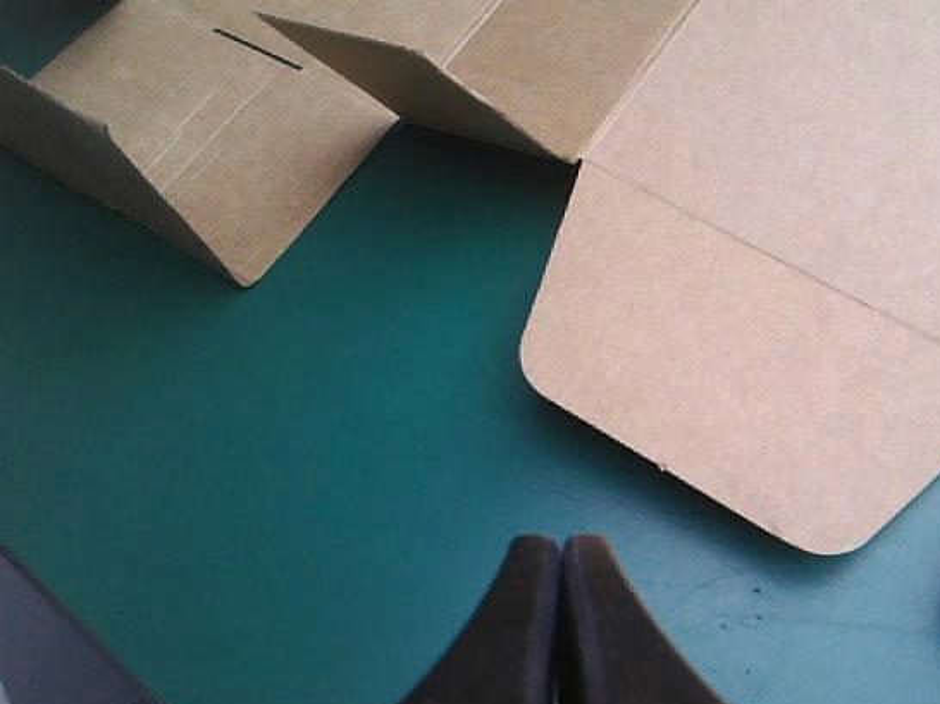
Sideways, where's the brown cardboard box at pixel <209, 133> compared to the fingertips?
15.3 centimetres left
What is the forward (approach-axis) distance from the jaw tips to the brown cardboard box at pixel <209, 133>?
29.0 centimetres
Am I supposed to move up or down in my camera frame to point at the brown cardboard box at pixel <209, 133>?
up
